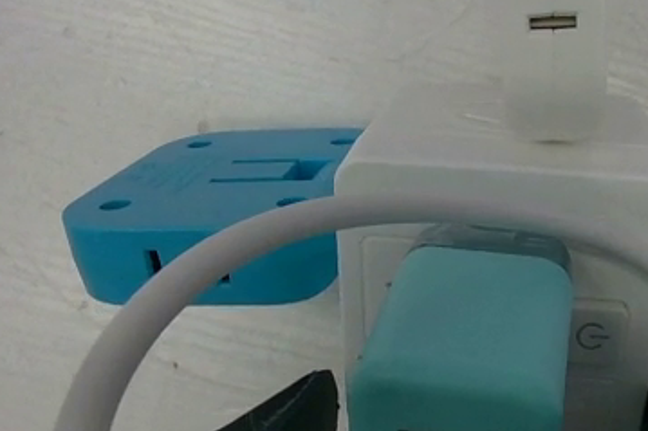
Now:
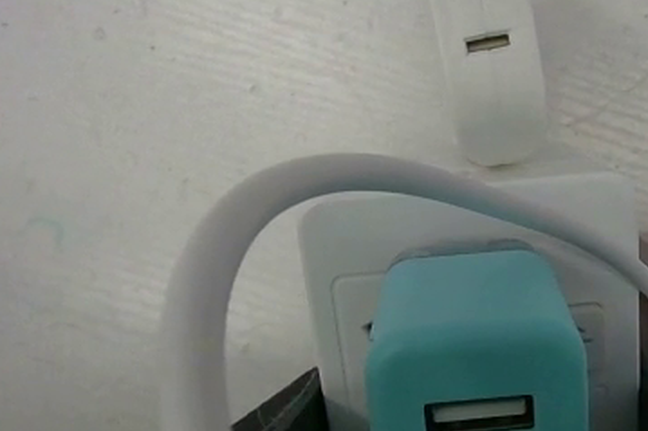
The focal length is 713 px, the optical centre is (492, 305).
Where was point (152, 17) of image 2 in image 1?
out of view
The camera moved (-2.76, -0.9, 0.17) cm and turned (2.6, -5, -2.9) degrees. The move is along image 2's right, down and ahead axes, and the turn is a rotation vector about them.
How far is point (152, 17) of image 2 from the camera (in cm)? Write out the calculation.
In image 1: out of view, so can't triangulate
Depth ≈ 20.8 cm
